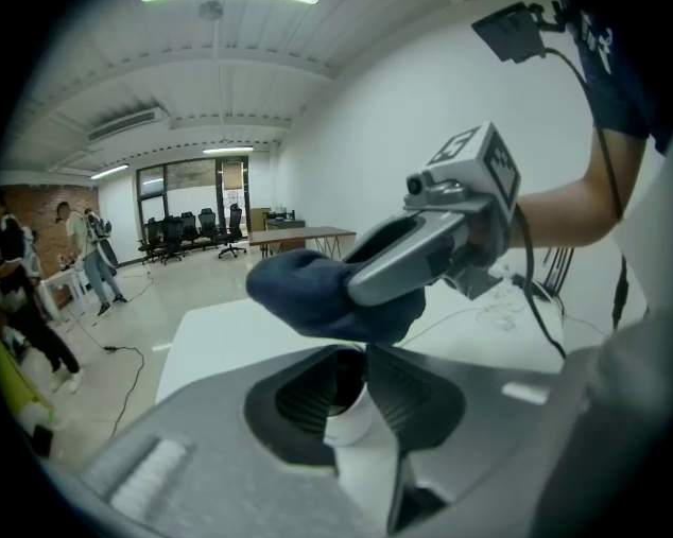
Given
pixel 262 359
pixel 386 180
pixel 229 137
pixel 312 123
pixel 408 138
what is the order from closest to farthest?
pixel 262 359 → pixel 408 138 → pixel 386 180 → pixel 312 123 → pixel 229 137

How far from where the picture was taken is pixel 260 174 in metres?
4.067

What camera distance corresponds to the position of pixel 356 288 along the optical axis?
10.7 cm

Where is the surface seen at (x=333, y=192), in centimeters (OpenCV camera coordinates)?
(-3.7, -91.7, 181.2)

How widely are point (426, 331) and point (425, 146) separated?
1.144 m

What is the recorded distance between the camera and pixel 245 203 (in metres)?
4.228

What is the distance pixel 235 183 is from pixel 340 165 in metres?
3.987

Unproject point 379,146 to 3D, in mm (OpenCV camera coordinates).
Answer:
(349, -1024, 1119)

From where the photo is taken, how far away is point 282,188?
11.870 ft

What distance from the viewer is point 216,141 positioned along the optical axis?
9.715 feet

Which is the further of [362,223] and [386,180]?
[362,223]

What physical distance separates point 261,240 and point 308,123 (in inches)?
90.71

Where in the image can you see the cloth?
(317,298)

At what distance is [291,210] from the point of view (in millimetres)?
3267

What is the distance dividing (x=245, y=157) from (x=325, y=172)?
11.997 feet

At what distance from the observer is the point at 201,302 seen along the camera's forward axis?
1.616 m

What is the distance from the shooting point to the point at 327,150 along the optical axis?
1.764m

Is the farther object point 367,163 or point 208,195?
point 208,195
